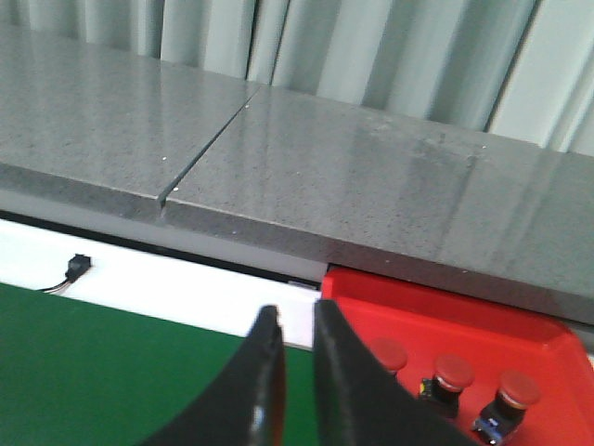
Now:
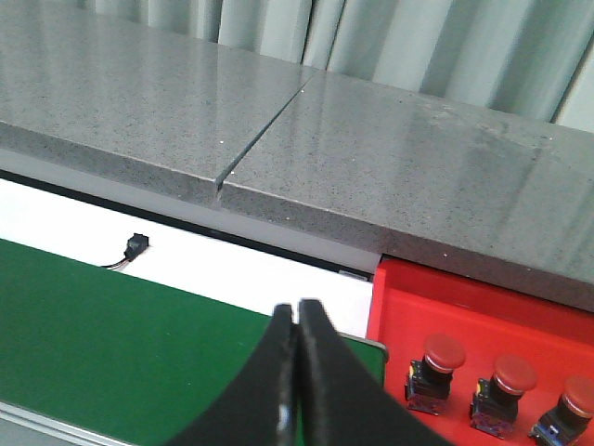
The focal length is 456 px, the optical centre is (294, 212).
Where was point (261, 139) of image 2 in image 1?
[205, 155]
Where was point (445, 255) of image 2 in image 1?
[386, 261]
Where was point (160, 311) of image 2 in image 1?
[101, 334]
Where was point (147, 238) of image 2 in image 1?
[88, 258]
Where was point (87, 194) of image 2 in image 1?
[24, 216]
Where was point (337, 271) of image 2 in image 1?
[286, 282]
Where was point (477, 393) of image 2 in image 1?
[421, 392]
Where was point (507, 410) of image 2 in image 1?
[449, 406]
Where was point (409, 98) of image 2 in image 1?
[351, 111]
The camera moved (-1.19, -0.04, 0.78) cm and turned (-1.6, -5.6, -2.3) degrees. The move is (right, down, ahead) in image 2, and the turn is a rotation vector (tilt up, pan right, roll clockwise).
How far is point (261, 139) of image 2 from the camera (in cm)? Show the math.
In image 1: (205, 155)
Lens distortion: small
Corrected for the turn = (205, 155) rotated by (1.6, 5.6, 2.3) degrees = (253, 140)
Disparity in x = 253 - 261 = -8 px, too small to triangulate
Estimated depth ≈ 69.7 cm
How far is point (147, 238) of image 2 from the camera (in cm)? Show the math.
In image 1: (88, 258)
Lens distortion: small
Corrected for the turn = (88, 258) rotated by (1.6, 5.6, 2.3) degrees = (139, 237)
Disparity in x = 139 - 147 = -8 px, too small to triangulate
Estimated depth ≈ 58.8 cm
